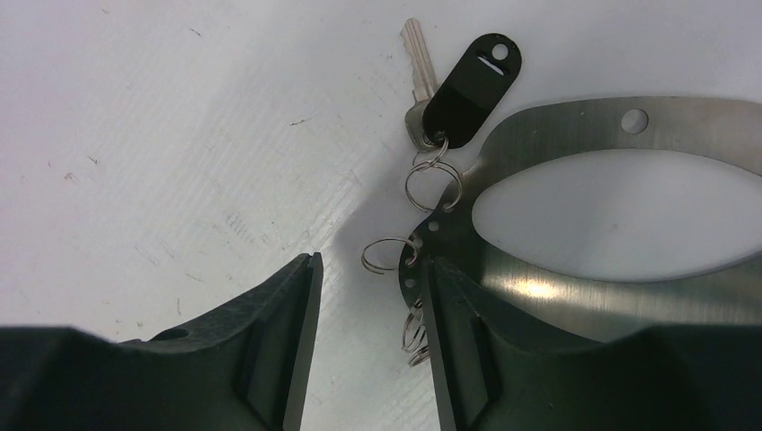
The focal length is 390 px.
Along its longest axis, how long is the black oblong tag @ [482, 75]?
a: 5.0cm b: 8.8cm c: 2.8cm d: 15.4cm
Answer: a: 5.0cm
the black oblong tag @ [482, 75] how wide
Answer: 2.2cm
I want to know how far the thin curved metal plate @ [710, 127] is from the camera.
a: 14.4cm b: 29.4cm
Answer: a: 14.4cm
